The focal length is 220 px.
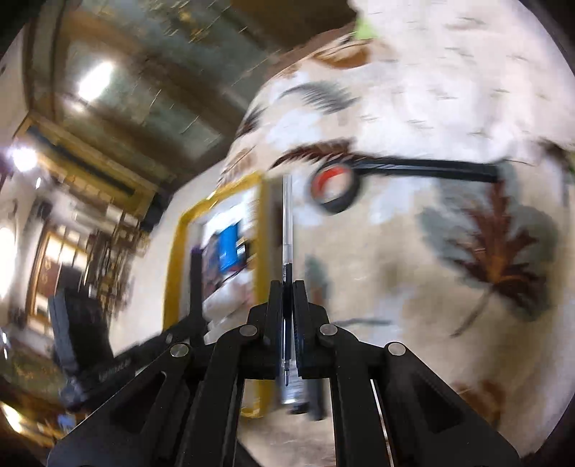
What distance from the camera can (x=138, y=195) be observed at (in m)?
2.35

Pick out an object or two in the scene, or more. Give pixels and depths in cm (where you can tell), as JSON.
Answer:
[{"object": "tray", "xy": [176, 251], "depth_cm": 34.0}, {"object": "thin clear pen", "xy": [288, 215]}, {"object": "leaf-patterned cloth", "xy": [449, 287], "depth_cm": 13.1}]

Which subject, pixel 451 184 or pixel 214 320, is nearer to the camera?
pixel 451 184

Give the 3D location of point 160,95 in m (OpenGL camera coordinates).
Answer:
(-0.861, 0.962, -1.122)

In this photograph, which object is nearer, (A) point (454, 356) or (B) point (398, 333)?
(A) point (454, 356)

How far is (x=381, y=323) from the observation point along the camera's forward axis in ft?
0.52

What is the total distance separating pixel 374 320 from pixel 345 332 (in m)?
0.10

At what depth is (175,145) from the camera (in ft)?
5.40

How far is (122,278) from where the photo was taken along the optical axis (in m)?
2.81

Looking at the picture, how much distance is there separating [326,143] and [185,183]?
2269 millimetres

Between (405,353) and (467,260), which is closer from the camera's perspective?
(405,353)

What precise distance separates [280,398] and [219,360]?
0.17 m

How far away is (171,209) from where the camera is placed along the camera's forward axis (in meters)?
2.26

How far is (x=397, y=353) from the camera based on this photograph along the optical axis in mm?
63

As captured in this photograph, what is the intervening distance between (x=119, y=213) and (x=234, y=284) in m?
3.27

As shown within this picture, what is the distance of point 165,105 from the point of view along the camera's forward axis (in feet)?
3.97

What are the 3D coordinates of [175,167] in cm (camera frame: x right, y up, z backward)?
(-110.0, 67.1, -196.4)

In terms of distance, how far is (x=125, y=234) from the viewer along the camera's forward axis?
248.3 centimetres
